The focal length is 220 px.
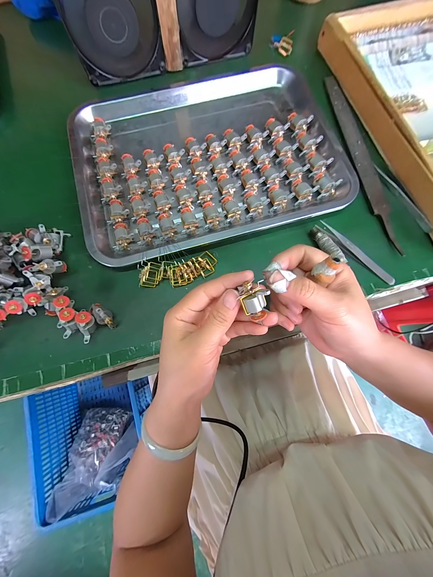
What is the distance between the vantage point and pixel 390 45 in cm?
33.1

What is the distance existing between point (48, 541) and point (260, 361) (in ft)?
3.892

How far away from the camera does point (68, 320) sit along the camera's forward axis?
0.223 metres

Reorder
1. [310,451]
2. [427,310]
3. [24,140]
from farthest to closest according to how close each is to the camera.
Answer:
[427,310] > [24,140] > [310,451]

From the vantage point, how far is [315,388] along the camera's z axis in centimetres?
36.5

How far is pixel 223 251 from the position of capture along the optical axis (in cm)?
27.6

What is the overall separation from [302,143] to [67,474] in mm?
1150

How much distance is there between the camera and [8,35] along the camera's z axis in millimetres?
394

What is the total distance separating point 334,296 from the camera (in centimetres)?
16.5

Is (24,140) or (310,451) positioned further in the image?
(24,140)

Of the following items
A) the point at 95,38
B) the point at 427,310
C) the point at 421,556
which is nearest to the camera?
the point at 421,556

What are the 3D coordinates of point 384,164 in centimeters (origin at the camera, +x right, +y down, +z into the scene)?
(23.4, -17.3, 30.3)

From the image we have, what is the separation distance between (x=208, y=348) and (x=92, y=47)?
0.439m

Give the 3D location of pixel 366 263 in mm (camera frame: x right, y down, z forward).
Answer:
(182, -30, 265)

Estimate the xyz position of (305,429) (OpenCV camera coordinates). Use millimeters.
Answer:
(129, 204, 315)

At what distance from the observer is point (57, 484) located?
71.2 cm

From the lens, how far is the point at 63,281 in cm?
26.3

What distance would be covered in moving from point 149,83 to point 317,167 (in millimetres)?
308

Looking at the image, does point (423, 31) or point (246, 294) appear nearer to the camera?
point (246, 294)

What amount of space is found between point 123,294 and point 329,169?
330 mm

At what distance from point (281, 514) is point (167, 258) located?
10.02 inches

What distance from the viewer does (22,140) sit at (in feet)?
1.095

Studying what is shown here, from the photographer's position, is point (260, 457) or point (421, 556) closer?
point (421, 556)
